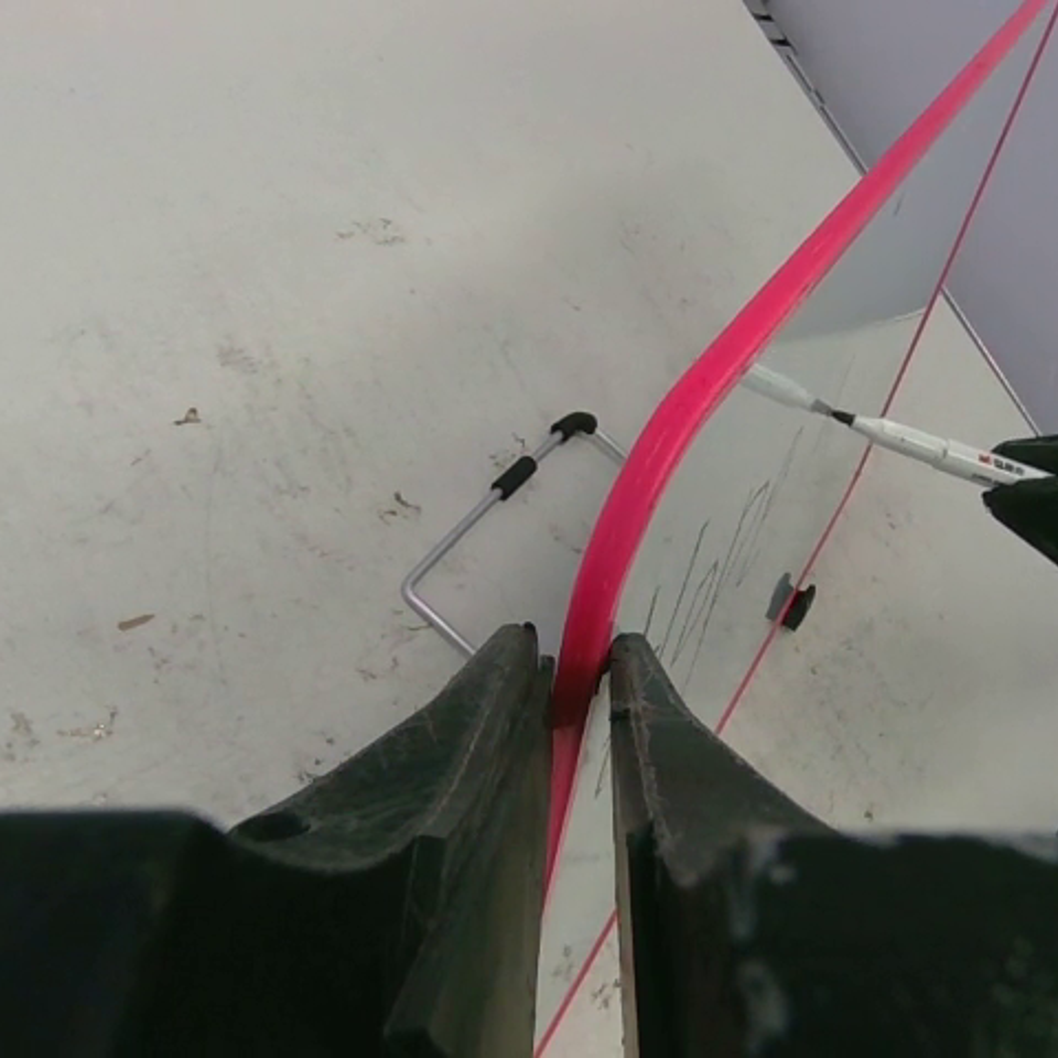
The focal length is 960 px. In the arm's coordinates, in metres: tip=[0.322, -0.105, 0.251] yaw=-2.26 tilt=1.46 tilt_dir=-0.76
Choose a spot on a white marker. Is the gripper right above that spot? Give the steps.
White marker: at (973, 463)
Spot straight below the gripper: (205, 899)
Gap right in the image ≈ 0.153 m
Gap up in the image ≈ 0.112 m
Image right, in the arm's axes = (cos(yaw), sin(yaw)) = (cos(-2.26), sin(-2.26)) = (-0.636, -0.772)
Image up, in the arm's axes = (-sin(yaw), cos(yaw)) = (0.772, -0.636)
Move = gap right × image right + gap up × image up = 0.153 × (-0.636, -0.772) + 0.112 × (0.772, -0.636) = (-0.011, -0.189) m
New position = tip + move = (0.322, -0.105) + (-0.011, -0.189) = (0.311, -0.294) m
Distance to move = √((-0.011)² + (-0.189)²) = 0.189 m
Lined up (within 0.02 m)? 0.189 ≥ 0.02, so no
